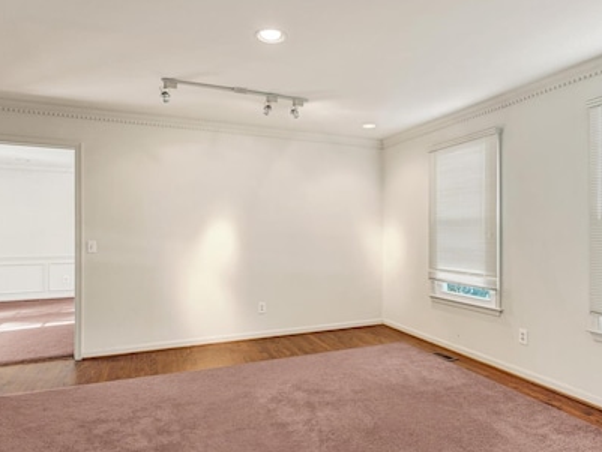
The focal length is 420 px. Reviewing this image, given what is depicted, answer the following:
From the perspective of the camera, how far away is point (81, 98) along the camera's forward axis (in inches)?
157

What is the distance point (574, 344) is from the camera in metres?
3.05

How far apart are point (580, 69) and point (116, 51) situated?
10.9 ft

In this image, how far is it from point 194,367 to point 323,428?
70.1 inches

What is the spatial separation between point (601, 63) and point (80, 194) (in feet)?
15.1

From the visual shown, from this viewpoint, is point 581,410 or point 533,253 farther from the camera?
point 533,253

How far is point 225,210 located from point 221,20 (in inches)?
102

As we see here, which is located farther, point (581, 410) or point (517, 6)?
point (581, 410)

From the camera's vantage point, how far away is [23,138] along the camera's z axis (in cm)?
412

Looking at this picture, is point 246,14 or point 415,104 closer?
point 246,14

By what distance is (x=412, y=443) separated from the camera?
2.40m

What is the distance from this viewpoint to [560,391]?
10.3ft

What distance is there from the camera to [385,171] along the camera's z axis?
555 cm

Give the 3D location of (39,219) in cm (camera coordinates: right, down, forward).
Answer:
(-481, -10, 812)

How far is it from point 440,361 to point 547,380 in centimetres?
94

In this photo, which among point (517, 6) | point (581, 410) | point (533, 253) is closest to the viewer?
point (517, 6)

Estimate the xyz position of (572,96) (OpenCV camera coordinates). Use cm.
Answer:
(209, -99, 310)

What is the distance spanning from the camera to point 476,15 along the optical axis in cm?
236

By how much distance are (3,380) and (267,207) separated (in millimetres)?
2948

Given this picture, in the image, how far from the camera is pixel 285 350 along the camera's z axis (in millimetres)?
4459

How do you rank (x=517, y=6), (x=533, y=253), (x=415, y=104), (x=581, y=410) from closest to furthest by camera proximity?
(x=517, y=6) → (x=581, y=410) → (x=533, y=253) → (x=415, y=104)

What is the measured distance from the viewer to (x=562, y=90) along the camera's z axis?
3.19m

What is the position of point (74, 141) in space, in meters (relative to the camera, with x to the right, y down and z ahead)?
(-2.20, -0.82, 4.28)
